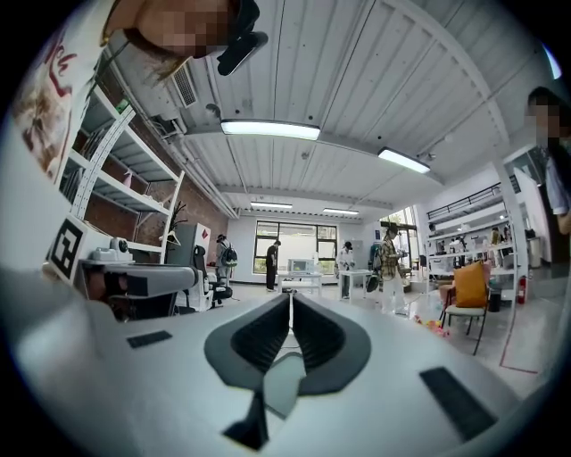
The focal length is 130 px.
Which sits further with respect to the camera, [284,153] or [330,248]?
[330,248]

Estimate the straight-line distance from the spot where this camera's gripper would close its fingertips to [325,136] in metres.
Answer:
2.315

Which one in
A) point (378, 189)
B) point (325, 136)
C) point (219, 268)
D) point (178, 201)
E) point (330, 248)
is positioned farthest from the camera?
point (330, 248)

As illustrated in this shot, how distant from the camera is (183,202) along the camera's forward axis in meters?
2.362

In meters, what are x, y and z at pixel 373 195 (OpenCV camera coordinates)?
(2.539, -0.977, 3.627)

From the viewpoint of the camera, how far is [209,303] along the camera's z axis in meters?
1.491

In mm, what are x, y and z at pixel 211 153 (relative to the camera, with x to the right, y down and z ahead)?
(-1548, -1493, 2294)

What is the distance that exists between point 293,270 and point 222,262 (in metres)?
1.735

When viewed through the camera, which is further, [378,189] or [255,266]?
[255,266]

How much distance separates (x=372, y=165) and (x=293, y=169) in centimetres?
169.6

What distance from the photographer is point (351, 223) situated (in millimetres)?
5388

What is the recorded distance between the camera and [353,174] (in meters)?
2.828

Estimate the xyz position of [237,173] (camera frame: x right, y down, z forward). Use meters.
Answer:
(-1.238, -1.301, 3.018)

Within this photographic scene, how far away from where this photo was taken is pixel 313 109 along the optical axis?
1468mm

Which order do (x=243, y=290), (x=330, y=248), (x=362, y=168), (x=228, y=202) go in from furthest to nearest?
(x=330, y=248) → (x=228, y=202) → (x=243, y=290) → (x=362, y=168)

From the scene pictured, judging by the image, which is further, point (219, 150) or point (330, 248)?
point (330, 248)

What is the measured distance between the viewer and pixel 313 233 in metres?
5.307

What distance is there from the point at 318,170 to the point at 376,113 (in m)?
1.602

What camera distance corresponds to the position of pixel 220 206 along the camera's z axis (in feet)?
13.306

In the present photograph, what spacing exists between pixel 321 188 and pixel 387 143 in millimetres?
1991

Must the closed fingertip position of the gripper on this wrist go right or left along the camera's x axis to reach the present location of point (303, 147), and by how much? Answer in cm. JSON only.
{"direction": "right", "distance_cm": 26.9}

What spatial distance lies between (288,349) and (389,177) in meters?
3.842

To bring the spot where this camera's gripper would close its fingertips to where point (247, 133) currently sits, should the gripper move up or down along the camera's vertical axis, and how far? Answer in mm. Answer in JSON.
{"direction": "up", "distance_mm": 1256}

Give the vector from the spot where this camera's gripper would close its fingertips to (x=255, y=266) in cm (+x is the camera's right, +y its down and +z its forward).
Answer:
(-125.5, 142.3, 480.2)

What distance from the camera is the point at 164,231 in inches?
48.20

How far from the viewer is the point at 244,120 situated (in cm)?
132.0

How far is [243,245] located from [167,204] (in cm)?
334.3
